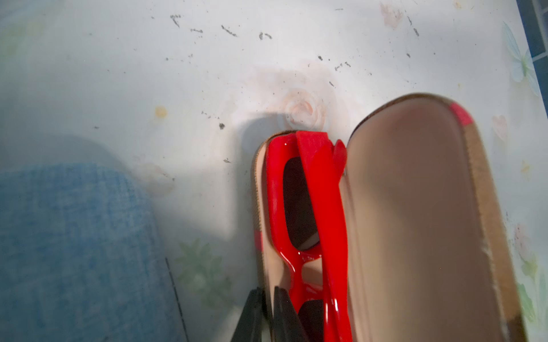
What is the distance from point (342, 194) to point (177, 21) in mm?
127

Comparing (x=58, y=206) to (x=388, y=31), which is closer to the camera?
(x=58, y=206)

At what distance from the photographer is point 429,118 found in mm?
63

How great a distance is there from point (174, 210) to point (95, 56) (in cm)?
8.0

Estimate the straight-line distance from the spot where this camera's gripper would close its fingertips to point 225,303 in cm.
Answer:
2.6

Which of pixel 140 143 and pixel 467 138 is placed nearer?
pixel 467 138

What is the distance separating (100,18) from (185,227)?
0.352 ft

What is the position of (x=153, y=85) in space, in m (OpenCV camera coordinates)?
(-0.060, -0.048, 0.101)

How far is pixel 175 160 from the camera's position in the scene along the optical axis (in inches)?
3.97

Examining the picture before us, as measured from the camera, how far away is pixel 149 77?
0.331ft

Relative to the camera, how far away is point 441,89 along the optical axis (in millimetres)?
196

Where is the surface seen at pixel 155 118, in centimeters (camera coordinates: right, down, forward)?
(-5.8, -3.1, 10.0)

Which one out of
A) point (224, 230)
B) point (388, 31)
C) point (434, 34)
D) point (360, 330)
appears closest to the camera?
point (360, 330)

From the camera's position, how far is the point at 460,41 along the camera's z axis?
219 millimetres

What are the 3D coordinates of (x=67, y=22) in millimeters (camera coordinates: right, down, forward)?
(-95, -71, 91)

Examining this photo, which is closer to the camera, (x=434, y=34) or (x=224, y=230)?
(x=224, y=230)

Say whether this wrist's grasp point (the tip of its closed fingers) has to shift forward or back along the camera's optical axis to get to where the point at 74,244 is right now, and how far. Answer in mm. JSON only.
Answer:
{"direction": "back", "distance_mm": 34}

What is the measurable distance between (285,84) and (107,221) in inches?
4.68

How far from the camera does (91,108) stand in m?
0.091

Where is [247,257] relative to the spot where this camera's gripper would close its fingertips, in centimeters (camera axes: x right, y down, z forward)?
(-1.2, -1.0, 1.4)

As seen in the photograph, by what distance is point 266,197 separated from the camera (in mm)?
96

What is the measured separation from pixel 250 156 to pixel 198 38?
71mm

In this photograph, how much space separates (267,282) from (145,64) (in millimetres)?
121

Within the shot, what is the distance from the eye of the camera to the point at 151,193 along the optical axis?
0.314ft

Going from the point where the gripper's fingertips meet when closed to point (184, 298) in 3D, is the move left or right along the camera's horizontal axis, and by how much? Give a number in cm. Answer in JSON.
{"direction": "left", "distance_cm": 4.2}

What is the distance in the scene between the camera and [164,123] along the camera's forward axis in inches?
3.97

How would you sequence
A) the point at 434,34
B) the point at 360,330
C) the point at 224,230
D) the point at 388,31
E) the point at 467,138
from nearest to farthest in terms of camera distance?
the point at 467,138 → the point at 360,330 → the point at 224,230 → the point at 388,31 → the point at 434,34
